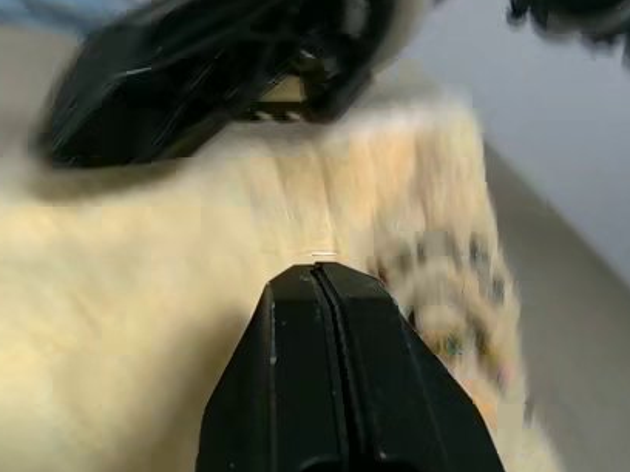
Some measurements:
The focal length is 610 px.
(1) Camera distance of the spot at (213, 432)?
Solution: Roughly 0.07 m.
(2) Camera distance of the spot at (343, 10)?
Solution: Roughly 0.17 m.
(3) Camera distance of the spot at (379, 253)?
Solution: Roughly 0.15 m.
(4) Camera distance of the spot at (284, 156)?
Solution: Roughly 0.17 m.
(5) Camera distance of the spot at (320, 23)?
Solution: Roughly 0.16 m.
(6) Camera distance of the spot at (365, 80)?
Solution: Roughly 0.18 m.
